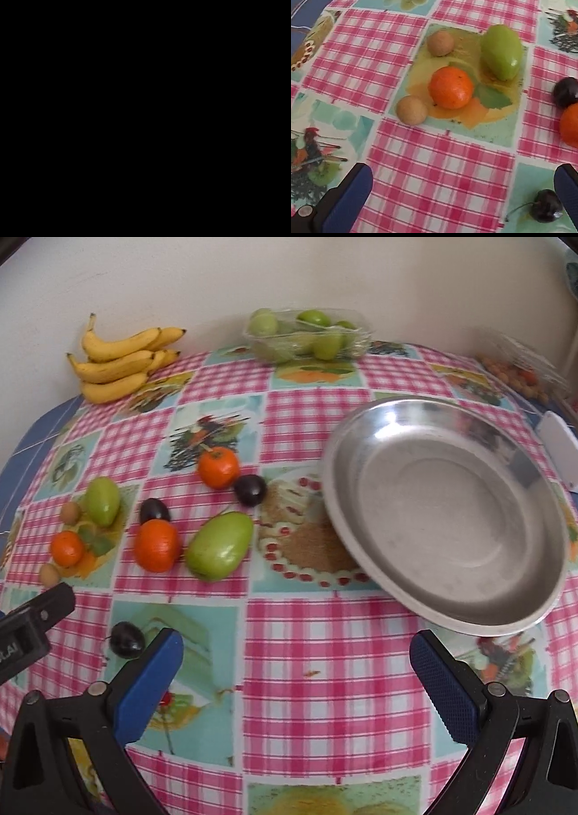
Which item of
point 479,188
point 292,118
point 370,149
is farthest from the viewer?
point 292,118

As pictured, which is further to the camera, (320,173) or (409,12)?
(409,12)

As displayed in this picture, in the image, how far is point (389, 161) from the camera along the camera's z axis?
0.181 m

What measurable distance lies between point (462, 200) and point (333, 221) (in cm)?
11.5

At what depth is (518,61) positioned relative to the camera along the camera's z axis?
0.585 ft

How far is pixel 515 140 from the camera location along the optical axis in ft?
0.579

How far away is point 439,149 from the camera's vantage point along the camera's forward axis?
18.1cm

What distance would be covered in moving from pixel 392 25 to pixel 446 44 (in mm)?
82

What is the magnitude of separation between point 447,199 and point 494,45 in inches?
5.43

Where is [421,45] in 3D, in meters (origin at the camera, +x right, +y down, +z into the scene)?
(-0.015, -0.076, 0.222)

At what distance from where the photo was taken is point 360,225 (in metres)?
0.162

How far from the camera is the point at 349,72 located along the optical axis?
0.219m

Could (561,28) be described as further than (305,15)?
No

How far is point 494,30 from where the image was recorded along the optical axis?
18.1 cm

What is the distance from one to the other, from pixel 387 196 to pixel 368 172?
0.245ft

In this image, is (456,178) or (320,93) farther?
(320,93)

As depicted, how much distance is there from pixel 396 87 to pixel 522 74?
126 millimetres

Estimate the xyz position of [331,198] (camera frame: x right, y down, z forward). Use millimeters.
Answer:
(-44, 34, 78)

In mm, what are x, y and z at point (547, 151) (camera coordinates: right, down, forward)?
(99, 32, 169)

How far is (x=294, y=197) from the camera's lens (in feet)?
0.574

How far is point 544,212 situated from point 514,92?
0.370 feet

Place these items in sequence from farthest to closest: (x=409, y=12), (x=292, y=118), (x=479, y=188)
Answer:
1. (x=409, y=12)
2. (x=292, y=118)
3. (x=479, y=188)

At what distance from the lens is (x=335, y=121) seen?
0.200 m
